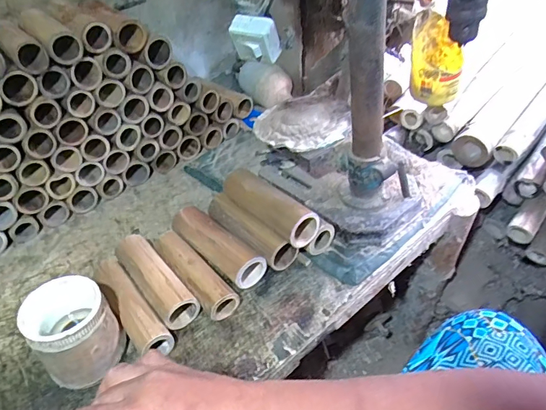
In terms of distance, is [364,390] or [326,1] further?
[326,1]

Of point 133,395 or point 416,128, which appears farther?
point 416,128

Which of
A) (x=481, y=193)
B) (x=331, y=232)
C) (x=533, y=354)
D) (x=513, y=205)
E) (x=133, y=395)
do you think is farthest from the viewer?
(x=513, y=205)

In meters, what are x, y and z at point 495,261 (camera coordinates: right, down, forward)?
(0.529, 0.135, 1.004)

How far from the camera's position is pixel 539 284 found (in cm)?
96.9

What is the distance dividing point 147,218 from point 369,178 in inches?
16.70

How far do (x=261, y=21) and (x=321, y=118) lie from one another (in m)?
0.305

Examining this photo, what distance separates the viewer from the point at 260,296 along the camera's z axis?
64.8 centimetres

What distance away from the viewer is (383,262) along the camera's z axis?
2.174 ft

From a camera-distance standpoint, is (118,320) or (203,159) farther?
(203,159)

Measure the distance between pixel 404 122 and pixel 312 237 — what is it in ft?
1.380

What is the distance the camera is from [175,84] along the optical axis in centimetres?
83.5

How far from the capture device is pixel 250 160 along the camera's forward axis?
0.907 m

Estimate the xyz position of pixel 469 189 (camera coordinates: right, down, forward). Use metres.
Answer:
(0.362, -0.029, 0.778)

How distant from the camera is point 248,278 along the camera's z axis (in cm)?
67.0

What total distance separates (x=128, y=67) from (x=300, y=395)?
660 millimetres

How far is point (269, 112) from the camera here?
0.777 meters

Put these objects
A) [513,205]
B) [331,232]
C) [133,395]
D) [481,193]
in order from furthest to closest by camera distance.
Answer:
1. [513,205]
2. [481,193]
3. [331,232]
4. [133,395]

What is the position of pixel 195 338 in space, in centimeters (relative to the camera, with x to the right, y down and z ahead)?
(-11.1, 19.1, 60.3)

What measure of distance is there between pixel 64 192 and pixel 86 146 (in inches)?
3.93

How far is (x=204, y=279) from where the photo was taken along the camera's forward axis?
2.048 ft

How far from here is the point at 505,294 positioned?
1038mm

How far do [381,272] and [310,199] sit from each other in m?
0.172
